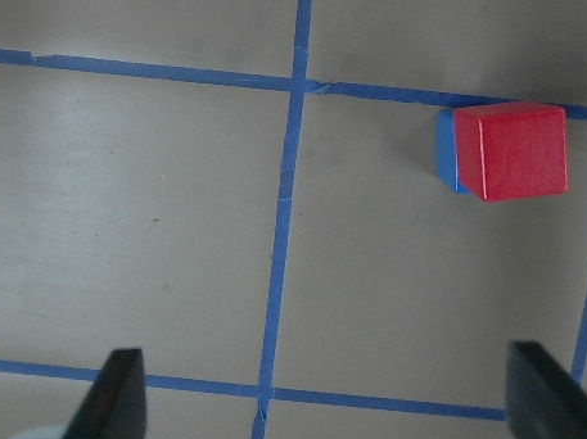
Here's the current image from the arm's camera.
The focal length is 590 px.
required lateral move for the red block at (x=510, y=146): right
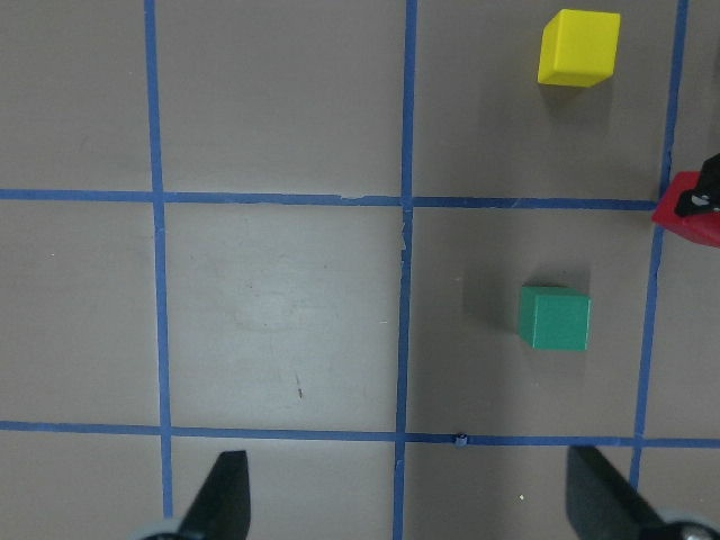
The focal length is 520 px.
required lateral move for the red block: right
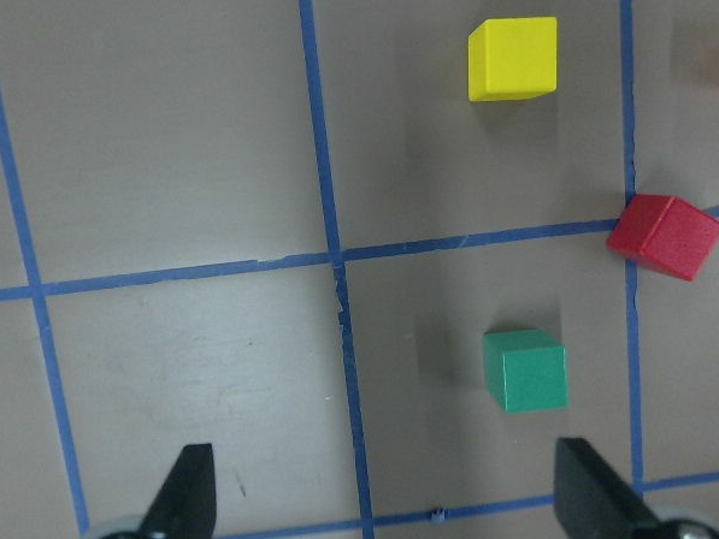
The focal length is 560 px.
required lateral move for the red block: right
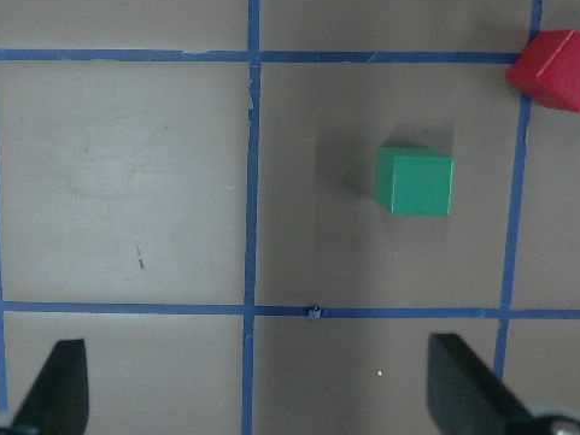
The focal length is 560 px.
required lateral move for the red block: right
